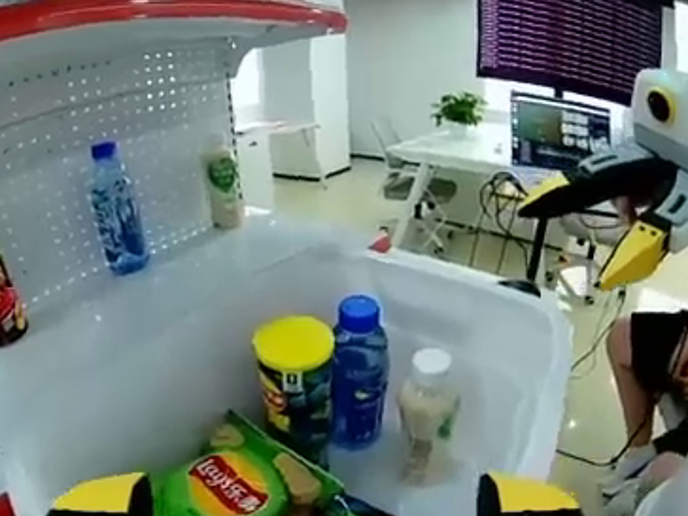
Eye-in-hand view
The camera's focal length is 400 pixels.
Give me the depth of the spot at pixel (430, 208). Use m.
Around 2.839 metres.
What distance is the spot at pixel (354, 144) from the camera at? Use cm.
The camera is 519.2 centimetres from the spot at pixel (354, 144).
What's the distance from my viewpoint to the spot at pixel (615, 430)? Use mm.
It's 1250 millimetres away.
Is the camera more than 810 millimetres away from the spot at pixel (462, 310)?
no
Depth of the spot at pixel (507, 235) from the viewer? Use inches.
It's about 116.6 inches away.
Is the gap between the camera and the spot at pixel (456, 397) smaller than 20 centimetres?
no
